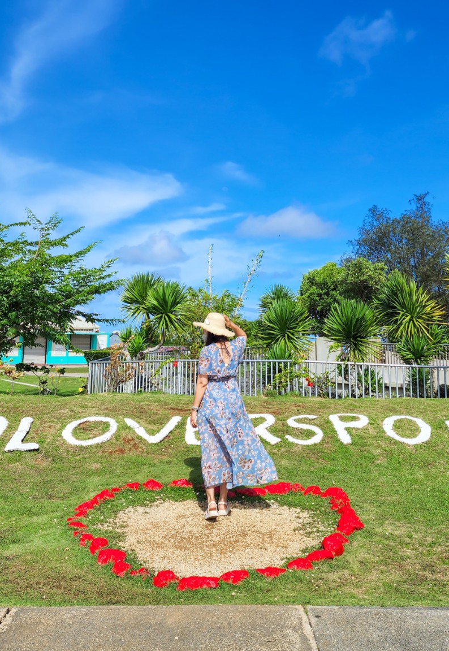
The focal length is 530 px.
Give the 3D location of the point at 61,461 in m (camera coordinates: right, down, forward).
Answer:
(-2.34, 1.95, 7.59)

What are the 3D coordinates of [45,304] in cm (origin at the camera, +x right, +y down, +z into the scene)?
(-550, -64, 1620)

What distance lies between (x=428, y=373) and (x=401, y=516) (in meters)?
9.19

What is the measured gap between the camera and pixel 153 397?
1103cm

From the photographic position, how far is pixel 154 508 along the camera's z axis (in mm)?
5455

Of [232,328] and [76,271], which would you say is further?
[76,271]

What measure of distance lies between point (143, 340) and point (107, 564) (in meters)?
12.5

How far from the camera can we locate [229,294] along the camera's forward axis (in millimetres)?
15534

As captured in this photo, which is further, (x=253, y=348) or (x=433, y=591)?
(x=253, y=348)

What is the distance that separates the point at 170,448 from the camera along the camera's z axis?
8.13 m

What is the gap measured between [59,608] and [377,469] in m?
5.15

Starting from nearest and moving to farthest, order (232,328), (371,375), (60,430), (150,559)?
(150,559) → (232,328) → (60,430) → (371,375)

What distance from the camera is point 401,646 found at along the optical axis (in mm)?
2719

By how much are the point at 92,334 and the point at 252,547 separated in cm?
5064

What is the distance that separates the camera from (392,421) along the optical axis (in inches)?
350

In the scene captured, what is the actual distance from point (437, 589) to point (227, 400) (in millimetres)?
2324

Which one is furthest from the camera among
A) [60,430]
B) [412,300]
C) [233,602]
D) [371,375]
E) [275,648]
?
[412,300]

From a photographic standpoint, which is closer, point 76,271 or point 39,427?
point 39,427

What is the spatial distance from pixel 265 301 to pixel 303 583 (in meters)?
13.3

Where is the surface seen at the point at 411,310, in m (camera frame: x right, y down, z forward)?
(5.29, -0.43, 15.33)

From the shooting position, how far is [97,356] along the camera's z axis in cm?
3080

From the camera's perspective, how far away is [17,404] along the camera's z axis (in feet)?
31.0

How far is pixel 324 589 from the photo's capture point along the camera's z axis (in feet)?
11.9
